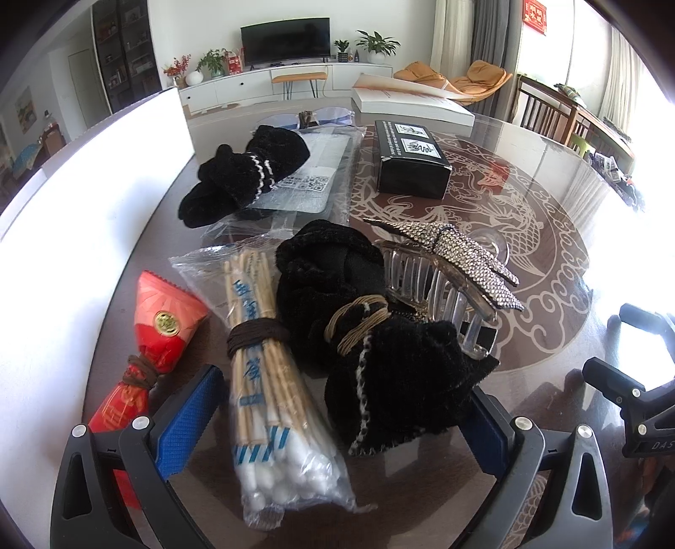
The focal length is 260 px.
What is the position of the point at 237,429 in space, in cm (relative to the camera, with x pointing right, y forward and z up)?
(-3.2, 7.6, -4.6)

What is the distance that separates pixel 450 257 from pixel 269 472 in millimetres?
103

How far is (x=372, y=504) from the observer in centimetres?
8.3

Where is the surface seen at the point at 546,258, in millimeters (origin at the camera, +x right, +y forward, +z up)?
(182, 162, 30)

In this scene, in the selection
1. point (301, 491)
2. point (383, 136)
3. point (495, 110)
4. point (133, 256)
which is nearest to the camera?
point (301, 491)

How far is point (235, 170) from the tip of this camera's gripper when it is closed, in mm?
126

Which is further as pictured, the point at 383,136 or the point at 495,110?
the point at 495,110

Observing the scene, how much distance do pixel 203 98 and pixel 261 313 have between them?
3.02 metres

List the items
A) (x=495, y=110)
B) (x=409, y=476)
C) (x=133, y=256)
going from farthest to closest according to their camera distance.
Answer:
(x=495, y=110) > (x=133, y=256) > (x=409, y=476)

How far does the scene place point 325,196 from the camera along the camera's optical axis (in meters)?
0.18

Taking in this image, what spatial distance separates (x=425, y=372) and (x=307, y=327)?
0.05 metres

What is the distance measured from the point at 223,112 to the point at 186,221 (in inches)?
16.49

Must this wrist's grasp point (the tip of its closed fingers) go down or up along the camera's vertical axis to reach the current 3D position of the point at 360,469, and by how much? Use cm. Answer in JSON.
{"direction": "down", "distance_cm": 4.1}

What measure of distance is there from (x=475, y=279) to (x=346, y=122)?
28.6 cm

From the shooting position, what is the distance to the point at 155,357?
10.0 centimetres

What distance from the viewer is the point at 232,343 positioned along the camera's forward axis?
9.7cm

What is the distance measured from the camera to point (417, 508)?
3.14 inches

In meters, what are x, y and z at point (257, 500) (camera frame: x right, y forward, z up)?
(-0.024, 0.063, -0.067)

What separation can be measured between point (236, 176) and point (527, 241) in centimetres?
23.0

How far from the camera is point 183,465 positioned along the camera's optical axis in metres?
0.07

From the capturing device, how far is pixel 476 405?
0.08 metres

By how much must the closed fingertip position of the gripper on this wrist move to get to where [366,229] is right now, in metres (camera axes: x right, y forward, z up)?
(0.025, 0.043, 0.078)

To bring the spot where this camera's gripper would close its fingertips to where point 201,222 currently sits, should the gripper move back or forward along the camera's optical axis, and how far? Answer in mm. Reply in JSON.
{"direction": "forward", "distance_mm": 21}

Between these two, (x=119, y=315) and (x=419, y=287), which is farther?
(x=119, y=315)

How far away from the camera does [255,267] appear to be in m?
0.13

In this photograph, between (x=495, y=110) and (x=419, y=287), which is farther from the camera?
(x=495, y=110)

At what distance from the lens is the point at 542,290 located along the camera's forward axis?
143mm
